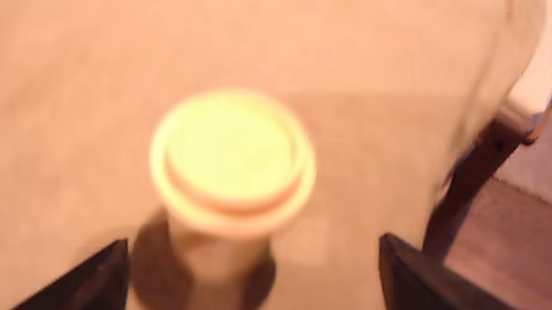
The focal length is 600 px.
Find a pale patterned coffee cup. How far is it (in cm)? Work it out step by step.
Pixel: (230, 151)
Opposite edges: (165, 201), (314, 160)
Apparent size = sqrt((314 - 165)**2 + (201 - 160)**2) = 155 px
Actual size ~ 3.4 cm
Depth = focal length * actual size / apparent size = 600 * 3.4 / 155 = 13.2 cm
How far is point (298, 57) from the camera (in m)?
0.203
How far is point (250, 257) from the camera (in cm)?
14.3
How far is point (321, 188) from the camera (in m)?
0.172
